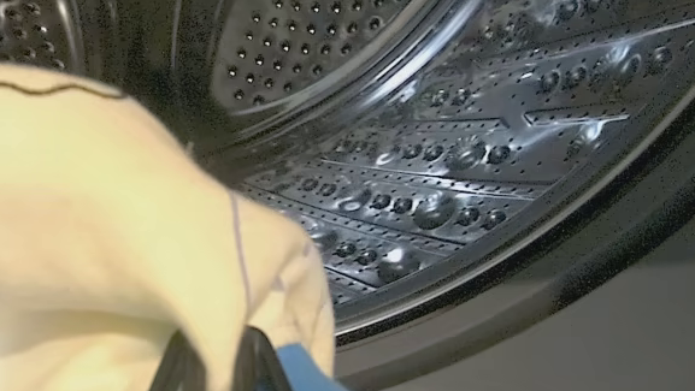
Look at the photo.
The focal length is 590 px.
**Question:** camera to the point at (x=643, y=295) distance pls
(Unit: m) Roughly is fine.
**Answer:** Maybe 0.17 m.

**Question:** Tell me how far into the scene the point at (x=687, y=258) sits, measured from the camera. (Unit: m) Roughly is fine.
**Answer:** I'd say 0.16 m.

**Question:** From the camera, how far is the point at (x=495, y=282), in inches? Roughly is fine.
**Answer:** The depth is 8 in.

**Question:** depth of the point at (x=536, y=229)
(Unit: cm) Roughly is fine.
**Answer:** Roughly 20 cm from the viewpoint.

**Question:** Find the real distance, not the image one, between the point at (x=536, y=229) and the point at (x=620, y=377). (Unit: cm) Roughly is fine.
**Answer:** Looks like 5 cm.

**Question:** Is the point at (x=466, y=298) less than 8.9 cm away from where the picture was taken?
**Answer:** Nope.

